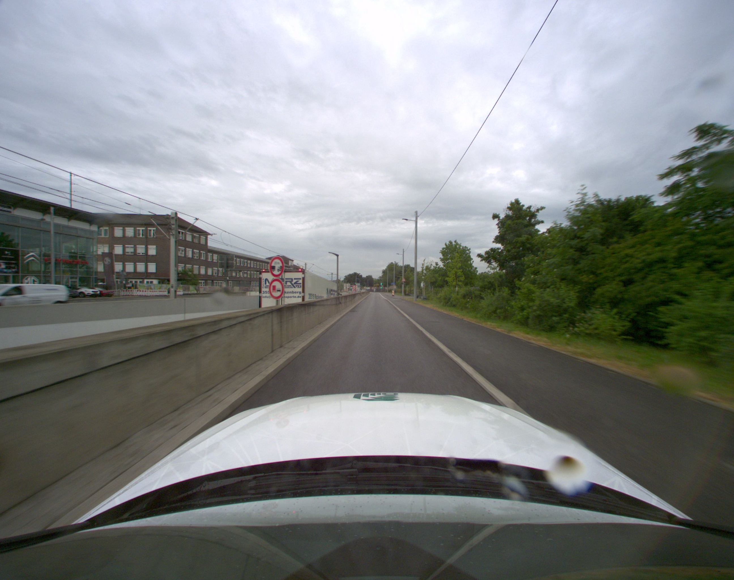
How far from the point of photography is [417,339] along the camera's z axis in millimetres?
8324

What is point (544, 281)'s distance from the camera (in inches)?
492

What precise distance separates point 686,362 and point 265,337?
844 centimetres

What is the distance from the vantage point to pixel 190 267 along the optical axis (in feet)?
216

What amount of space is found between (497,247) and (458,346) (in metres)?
17.5

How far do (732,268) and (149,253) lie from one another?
78941 mm

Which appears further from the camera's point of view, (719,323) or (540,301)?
(540,301)

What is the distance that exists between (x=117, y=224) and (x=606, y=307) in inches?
3253

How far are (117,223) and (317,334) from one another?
75541mm

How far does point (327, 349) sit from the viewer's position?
700 cm

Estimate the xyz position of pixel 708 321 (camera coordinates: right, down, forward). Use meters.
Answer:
(6.54, 0.64, 5.34)

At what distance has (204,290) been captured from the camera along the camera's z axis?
217 feet

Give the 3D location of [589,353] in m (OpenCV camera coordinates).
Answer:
(4.66, 1.39, 5.90)

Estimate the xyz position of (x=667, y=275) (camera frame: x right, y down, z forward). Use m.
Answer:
(8.12, -0.36, 7.55)

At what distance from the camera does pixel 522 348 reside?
654cm

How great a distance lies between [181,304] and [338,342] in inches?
535

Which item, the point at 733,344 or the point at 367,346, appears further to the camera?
the point at 367,346

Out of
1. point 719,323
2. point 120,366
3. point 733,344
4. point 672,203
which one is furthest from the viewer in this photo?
point 672,203

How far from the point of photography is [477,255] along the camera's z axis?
72.3 feet

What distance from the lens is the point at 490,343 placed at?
7.35 meters

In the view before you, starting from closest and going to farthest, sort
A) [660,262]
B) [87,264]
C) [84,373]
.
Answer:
[84,373], [660,262], [87,264]

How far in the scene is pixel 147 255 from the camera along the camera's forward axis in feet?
198

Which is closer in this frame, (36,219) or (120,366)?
(120,366)
